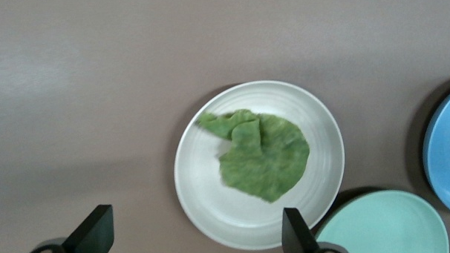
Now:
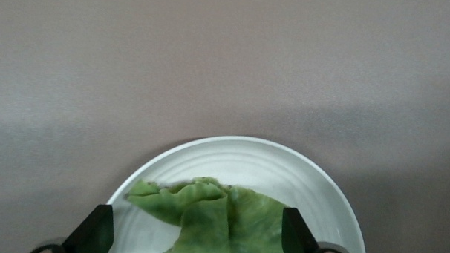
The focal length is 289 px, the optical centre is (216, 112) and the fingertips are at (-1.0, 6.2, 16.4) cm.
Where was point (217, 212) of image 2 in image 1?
[253, 130]
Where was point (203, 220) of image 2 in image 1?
[245, 135]
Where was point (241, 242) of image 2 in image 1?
[268, 148]
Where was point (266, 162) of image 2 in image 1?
[282, 97]
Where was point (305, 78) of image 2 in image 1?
[307, 39]
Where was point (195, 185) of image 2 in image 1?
[239, 113]
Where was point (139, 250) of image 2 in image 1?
[204, 156]
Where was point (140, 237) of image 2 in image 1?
[204, 148]
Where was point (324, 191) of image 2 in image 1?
[319, 114]
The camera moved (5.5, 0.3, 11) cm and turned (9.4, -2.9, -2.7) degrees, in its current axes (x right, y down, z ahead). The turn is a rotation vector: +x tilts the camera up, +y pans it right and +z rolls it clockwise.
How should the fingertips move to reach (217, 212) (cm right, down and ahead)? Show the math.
In image 1: (253, 130)
Lens distortion: small
With the camera's turn undone = (253, 130) rotated by (-9.4, 2.9, 2.7) degrees = (267, 181)
Parallax in x = 267 - 217 = 50 px
Pixels from centre = 267 - 216 = 51 px
Depth = (focal length × move right - pixels from centre × move ahead) / parallax = (289 × 5.5 - 51 × 11) / 50 = (1589.5 - 561) / 50 = 1028.5 / 50 = 20.6 cm
Right of the camera = (x - centre x) × depth / focal length = (217 - 216) × 20.6 / 289 = 0.1 cm
Down from the camera = (y - centre y) × depth / focal length = (212 - 112) × 20.6 / 289 = 7.1 cm
From the fingertips = (right, down, depth) - fingertips = (0.1, 7.1, 20.6) - (-1.0, 6.2, 16.4) = (1.1, 0.9, 4.2) cm
Between the fingers? no
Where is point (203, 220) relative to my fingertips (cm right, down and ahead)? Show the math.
In image 1: (245, 135)
Lens distortion: small
With the camera's turn undone = (245, 135) rotated by (-9.4, 2.9, 2.7) degrees = (259, 186)
Parallax in x = 259 - 203 = 56 px
Pixels from centre = 259 - 216 = 43 px
Depth = (focal length × move right - pixels from centre × move ahead) / parallax = (289 × 5.5 - 43 × 11) / 56 = (1589.5 - 473) / 56 = 1116.5 / 56 = 19.9 cm
Right of the camera = (x - centre x) × depth / focal length = (203 - 216) × 19.9 / 289 = -0.9 cm
Down from the camera = (y - centre y) × depth / focal length = (220 - 112) × 19.9 / 289 = 7.4 cm
From the fingertips = (right, down, depth) - fingertips = (-0.9, 7.4, 19.9) - (-1.0, 6.2, 16.4) = (0.1, 1.2, 3.5) cm
Between the fingers? no
